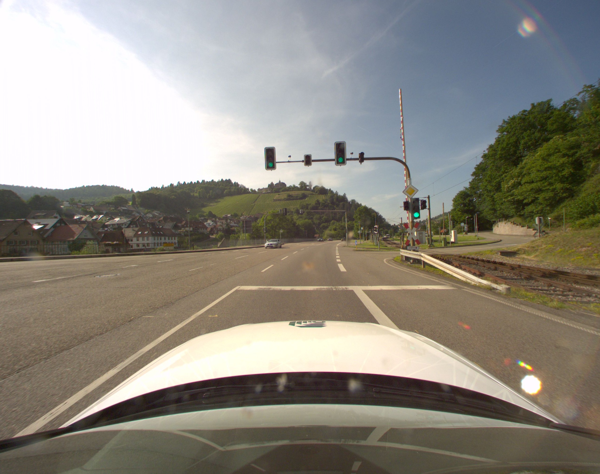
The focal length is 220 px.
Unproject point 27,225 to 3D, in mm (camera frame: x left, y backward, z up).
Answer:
(74209, -60274, 2785)

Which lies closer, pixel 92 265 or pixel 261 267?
pixel 261 267

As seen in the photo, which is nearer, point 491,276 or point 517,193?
point 491,276

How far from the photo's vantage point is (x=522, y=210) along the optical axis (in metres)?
47.8

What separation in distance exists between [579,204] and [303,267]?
88.3 ft

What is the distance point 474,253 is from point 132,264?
25.7m

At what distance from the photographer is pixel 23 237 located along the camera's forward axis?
195 feet

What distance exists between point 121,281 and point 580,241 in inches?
986

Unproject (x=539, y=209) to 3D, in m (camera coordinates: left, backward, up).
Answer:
(-43.84, -41.74, 4.89)

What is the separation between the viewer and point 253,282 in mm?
7621

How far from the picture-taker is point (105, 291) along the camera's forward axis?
248 inches

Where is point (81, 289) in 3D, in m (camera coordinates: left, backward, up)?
(6.53, -6.57, -1.56)

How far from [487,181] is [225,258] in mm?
72711

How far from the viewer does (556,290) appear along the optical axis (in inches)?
274

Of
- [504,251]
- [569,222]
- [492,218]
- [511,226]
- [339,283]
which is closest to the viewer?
[339,283]

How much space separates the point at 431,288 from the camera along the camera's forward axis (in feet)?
21.7

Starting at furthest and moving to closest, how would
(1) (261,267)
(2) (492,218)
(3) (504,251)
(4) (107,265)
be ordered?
(2) (492,218)
(3) (504,251)
(4) (107,265)
(1) (261,267)

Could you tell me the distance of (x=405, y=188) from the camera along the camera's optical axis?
12.7m

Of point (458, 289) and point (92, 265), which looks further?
point (92, 265)

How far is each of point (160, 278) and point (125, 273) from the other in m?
2.49

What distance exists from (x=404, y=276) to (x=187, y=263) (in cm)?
1156

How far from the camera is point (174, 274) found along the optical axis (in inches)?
372

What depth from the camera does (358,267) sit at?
452 inches
